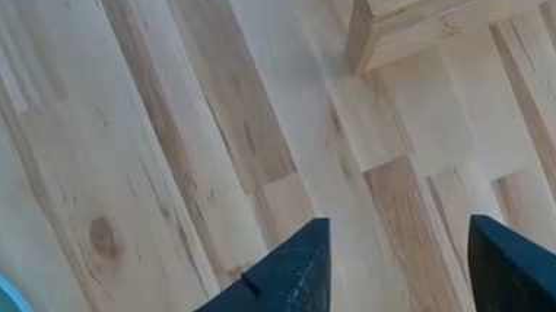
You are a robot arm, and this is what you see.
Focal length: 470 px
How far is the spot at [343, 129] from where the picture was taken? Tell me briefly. The spot at [343, 129] appears at a camera distance of 360 millimeters.
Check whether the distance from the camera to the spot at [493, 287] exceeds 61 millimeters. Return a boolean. True
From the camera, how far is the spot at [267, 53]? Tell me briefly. Relative to the camera, the spot at [267, 53] sits at a depth of 366 millimeters.
